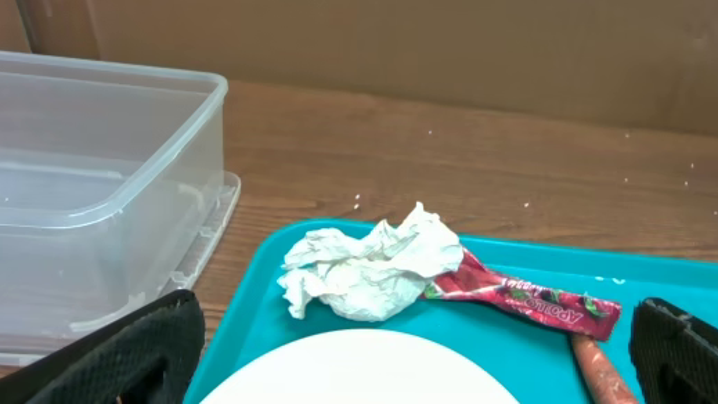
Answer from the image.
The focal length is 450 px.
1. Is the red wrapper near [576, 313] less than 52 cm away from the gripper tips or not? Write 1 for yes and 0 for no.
1
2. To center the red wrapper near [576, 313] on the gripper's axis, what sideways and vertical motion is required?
right: 10.0 cm, down: 14.2 cm
